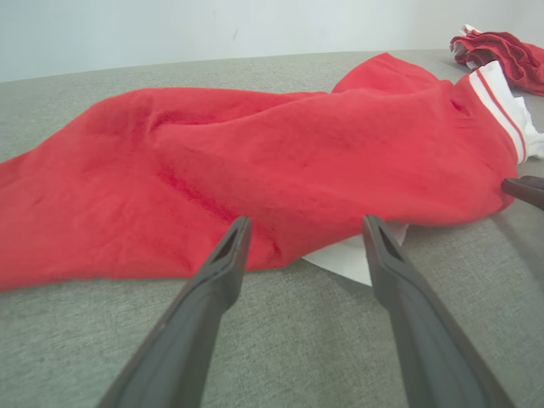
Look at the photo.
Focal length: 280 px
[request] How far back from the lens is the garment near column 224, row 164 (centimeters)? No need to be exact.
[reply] around 15 centimeters
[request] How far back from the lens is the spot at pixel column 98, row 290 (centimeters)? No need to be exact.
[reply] around 14 centimeters
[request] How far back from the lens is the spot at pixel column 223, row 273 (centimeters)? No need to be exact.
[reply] around 8 centimeters
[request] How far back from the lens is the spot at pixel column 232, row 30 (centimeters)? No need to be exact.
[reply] around 54 centimeters
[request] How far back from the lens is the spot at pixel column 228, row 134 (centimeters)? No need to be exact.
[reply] around 16 centimeters
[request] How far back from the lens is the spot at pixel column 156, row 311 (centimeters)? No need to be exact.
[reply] around 14 centimeters
